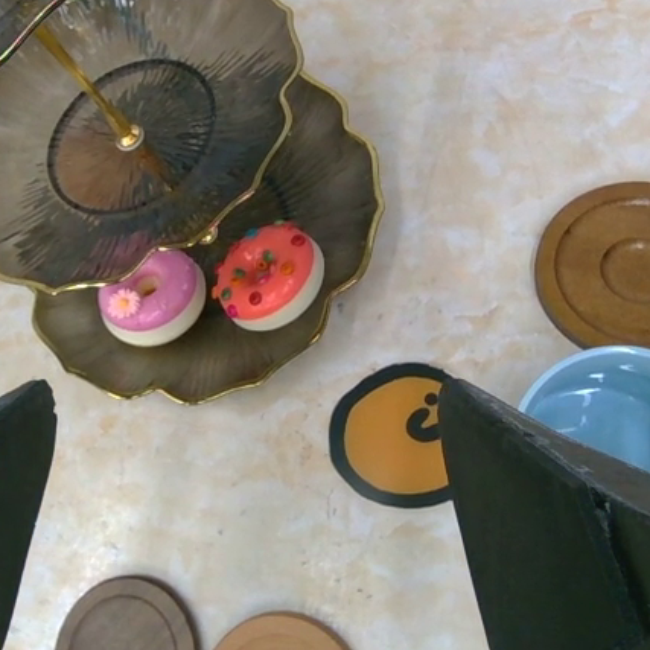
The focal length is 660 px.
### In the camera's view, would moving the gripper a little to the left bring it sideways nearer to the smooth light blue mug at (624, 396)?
No.

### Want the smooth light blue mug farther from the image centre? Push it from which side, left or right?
Left.

